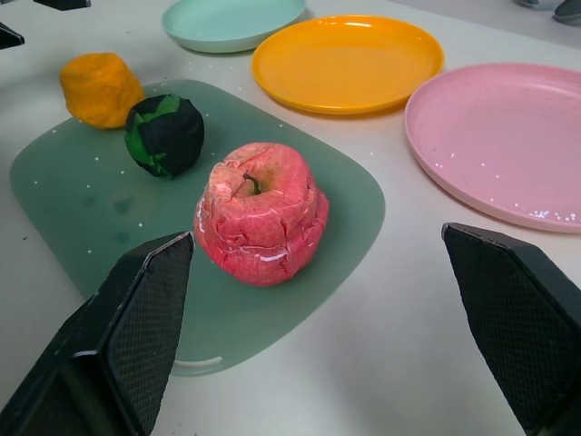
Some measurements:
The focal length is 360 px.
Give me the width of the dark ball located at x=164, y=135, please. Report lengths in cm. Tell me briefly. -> roughly 5.7 centimetres
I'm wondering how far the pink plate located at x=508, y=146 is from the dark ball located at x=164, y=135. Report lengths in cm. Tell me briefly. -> ~26.5 centimetres
